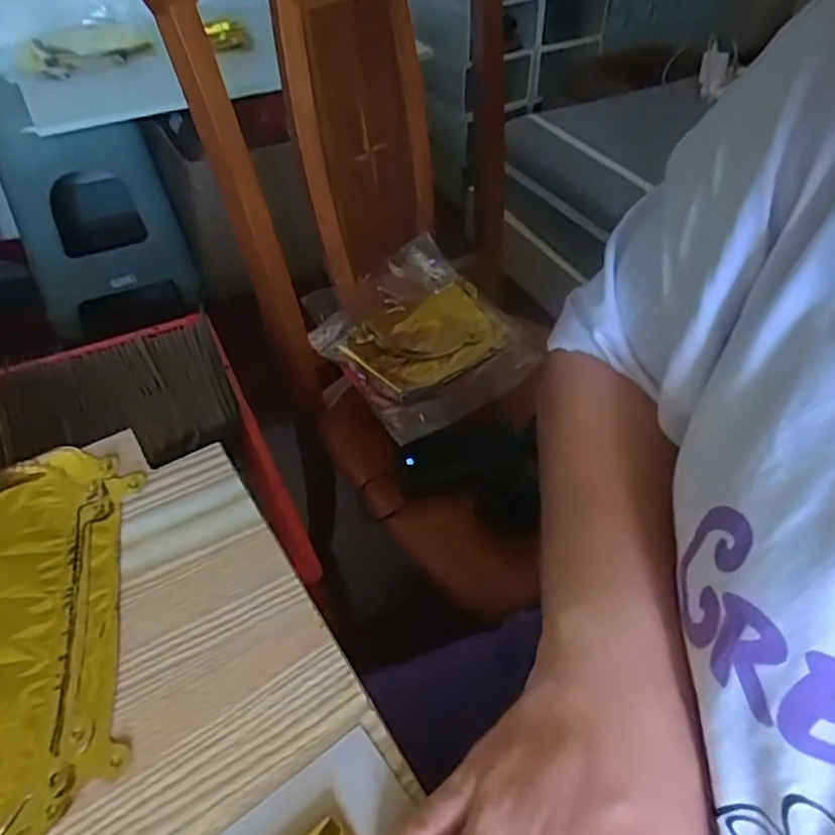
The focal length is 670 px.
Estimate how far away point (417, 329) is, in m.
0.830
